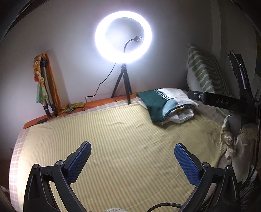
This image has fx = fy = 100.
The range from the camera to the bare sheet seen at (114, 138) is three hundred twenty-five millimetres.
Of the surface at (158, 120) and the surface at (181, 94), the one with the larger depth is the surface at (181, 94).
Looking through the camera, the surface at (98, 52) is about three hundred ninety-three millimetres away.
